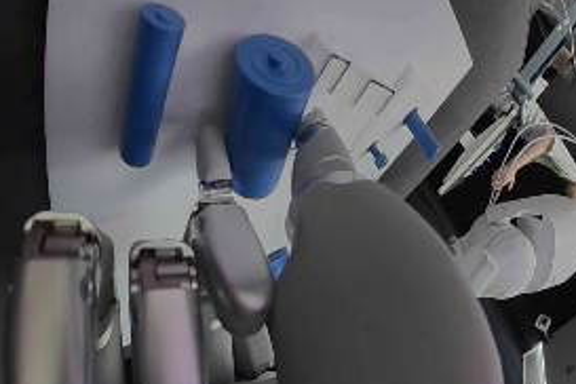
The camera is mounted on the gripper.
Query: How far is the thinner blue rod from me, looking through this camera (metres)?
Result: 0.082
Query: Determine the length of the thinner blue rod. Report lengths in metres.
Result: 0.048
